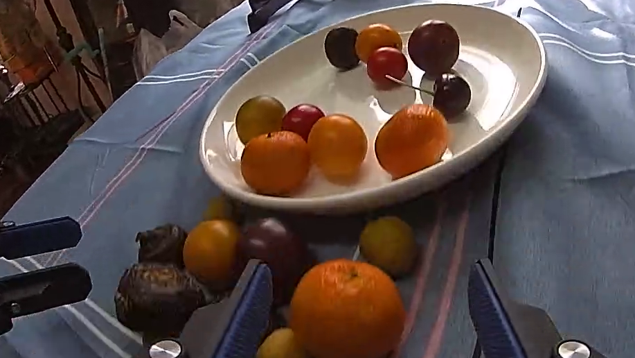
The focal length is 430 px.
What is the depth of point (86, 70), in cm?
184.7
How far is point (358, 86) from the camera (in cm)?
35.4
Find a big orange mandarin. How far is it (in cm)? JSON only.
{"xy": [346, 306], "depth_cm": 15.2}
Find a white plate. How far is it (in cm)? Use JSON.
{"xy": [500, 62], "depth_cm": 30.3}
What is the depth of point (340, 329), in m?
0.15
